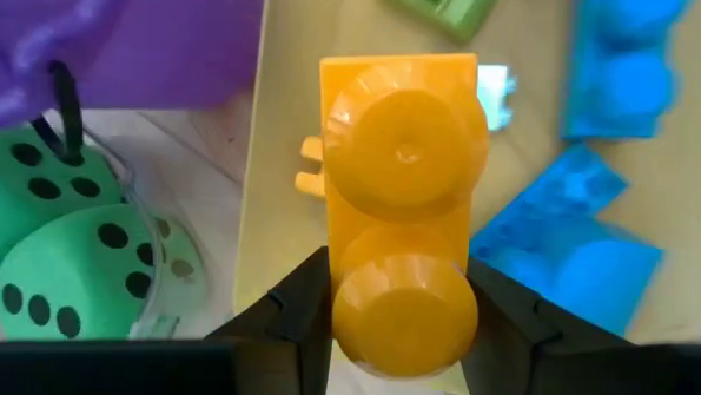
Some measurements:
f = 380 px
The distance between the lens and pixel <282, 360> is 5.2cm.
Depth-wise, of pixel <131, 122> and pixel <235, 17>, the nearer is pixel <235, 17>.
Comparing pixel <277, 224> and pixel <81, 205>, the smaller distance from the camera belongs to pixel <277, 224>.
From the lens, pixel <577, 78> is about 16.0cm away.
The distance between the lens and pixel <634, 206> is 18.7cm.
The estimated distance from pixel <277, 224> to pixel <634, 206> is 18.4cm.
